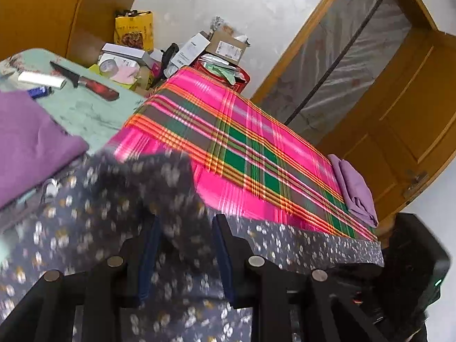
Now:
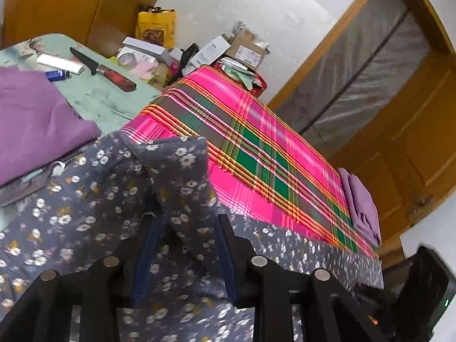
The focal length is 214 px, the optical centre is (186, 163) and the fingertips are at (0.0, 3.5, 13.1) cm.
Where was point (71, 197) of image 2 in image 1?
[67, 219]
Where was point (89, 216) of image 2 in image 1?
[86, 235]
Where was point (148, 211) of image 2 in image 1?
[143, 222]
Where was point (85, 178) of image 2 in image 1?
[78, 199]
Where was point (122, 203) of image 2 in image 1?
[116, 219]
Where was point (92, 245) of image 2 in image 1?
[91, 263]
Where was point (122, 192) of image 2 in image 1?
[115, 207]
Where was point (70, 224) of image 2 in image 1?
[69, 246]
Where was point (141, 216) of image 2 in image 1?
[136, 230]
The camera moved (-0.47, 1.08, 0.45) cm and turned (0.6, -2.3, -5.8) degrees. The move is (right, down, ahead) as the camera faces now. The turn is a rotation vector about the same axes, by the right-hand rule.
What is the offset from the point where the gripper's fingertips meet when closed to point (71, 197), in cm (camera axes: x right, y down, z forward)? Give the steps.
In image 1: (67, 219)
Lens distortion: too large to triangulate
Depth ≈ 15.2 cm
Right of the camera ≈ -9.1 cm
Down from the camera ≈ 2.7 cm
Offset = (right, down, depth) - fingertips = (-9.1, 2.7, 15.2) - (0.0, 3.5, 13.1) = (-9.1, -0.8, 2.1) cm
Would the fingertips close on that exact spot? no
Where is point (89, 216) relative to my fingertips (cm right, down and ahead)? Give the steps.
In image 1: (86, 235)
Lens distortion: too large to triangulate
Depth ≈ 14.9 cm
Right of the camera ≈ -7.4 cm
Down from the camera ≈ 4.1 cm
Offset = (right, down, depth) - fingertips = (-7.4, 4.1, 14.9) - (0.0, 3.5, 13.1) = (-7.4, 0.6, 1.8) cm
Would the fingertips close on that exact spot? no
